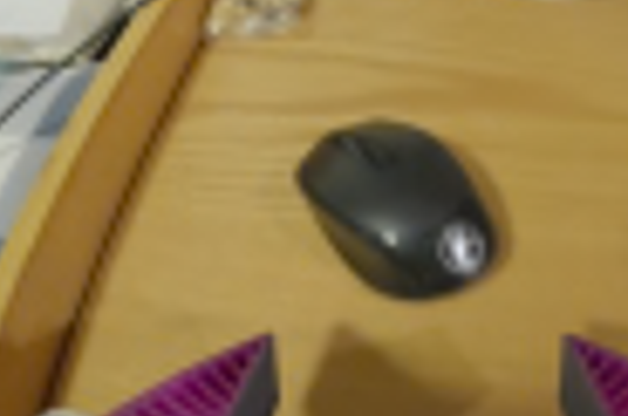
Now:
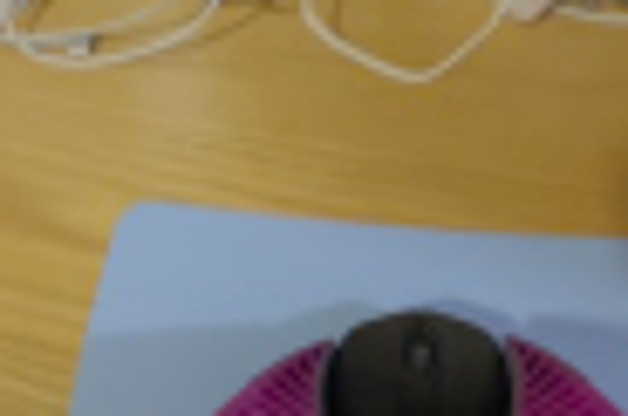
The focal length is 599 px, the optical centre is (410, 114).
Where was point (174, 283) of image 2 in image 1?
out of view
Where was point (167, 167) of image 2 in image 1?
out of view
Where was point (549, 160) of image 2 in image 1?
out of view
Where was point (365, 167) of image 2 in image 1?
out of view
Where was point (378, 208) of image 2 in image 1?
out of view
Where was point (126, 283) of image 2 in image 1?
out of view
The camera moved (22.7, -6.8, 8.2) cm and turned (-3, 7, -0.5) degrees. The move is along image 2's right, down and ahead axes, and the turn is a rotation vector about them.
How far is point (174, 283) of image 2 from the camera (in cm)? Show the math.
Match in image 1: out of view, so can't triangulate
Depth by eye ≈ 22.3 cm
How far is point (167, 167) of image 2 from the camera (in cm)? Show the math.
Match in image 1: out of view, so can't triangulate
Depth by eye ≈ 26.0 cm
